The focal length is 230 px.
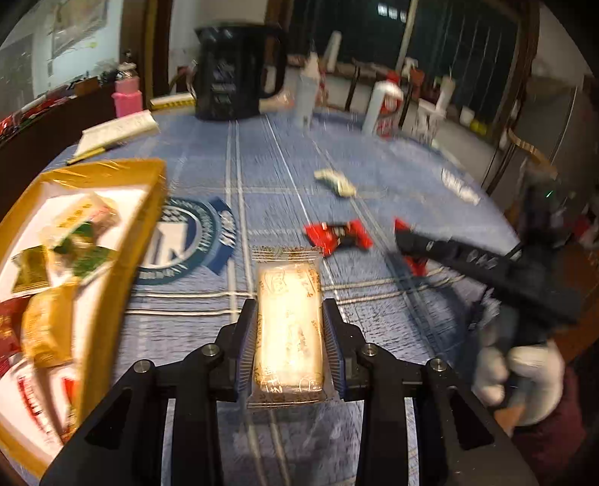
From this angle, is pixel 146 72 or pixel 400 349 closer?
pixel 400 349

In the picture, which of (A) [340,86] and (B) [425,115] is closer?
(B) [425,115]

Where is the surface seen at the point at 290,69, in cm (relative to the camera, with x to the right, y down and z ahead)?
(-4.6, -117.7, 127.1)

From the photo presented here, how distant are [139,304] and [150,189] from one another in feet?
0.34

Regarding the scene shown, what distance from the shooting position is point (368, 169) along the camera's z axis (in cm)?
38.8

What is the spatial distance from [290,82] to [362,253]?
157.0cm

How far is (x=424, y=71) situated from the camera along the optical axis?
107.6cm

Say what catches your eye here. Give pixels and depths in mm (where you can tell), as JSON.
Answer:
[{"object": "clear wrapper", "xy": [289, 318]}, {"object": "gold snack box", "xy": [122, 255], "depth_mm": 136}, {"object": "notepad", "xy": [119, 128], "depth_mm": 373}, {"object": "pink bottle", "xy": [128, 101], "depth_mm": 416}]

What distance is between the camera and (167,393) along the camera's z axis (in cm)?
5.9

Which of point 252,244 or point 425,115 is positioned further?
point 425,115

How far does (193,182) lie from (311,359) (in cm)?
25.4

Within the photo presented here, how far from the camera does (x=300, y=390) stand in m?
0.09

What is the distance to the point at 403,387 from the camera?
63mm

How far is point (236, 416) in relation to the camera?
0.366ft

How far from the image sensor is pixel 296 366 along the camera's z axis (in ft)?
0.30

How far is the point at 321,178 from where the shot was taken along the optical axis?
1.025 feet

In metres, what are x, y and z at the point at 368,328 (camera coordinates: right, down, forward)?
(0.056, 0.069, 0.175)

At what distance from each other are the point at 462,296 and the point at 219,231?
0.28 metres
